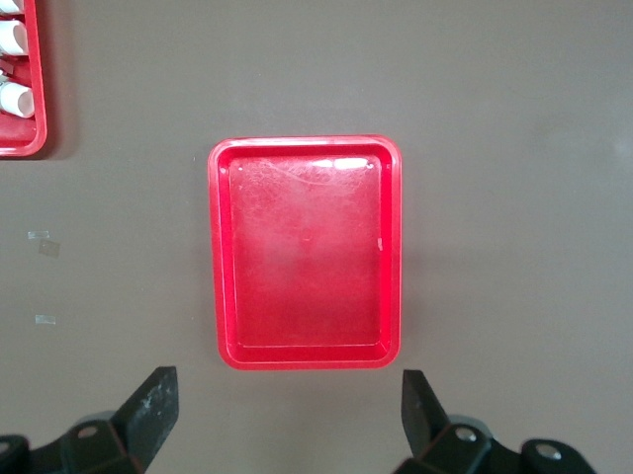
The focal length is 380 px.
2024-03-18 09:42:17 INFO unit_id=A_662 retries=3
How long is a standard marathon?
A standard marathon is about 42.2 kilometres long.
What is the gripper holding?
Nothing
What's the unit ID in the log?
A_662
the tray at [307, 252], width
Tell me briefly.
266 millimeters
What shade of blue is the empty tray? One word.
Red
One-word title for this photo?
Emptiness
